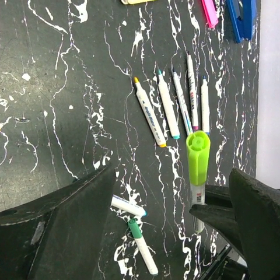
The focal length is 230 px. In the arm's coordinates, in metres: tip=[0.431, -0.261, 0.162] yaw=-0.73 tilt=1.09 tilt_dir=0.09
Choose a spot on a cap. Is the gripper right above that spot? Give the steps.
Cap: pixel (198, 156)
Going straight down, the gripper lands at: (170, 170)
Gap right in the image ≈ -0.015 m, ignoring height (the point only appears right of the landing spot because of the viewpoint)
Gap up in the image ≈ 0.017 m
Image right, in the arm's axes = (cos(yaw), sin(yaw)) = (cos(-0.73), sin(-0.73)) = (0.745, -0.667)
Image up, in the arm's axes = (-sin(yaw), cos(yaw)) = (0.667, 0.745)
Move = gap right × image right + gap up × image up = -0.015 × (0.745, -0.667) + 0.017 × (0.667, 0.745) = (0.000, 0.023) m
New position = tip + move = (0.431, -0.261) + (0.000, 0.023) = (0.431, -0.238) m
Distance to move = √(0.000² + 0.023²) = 0.023 m
Lined up (within 0.02 m)? 0.023 ≥ 0.02, so no
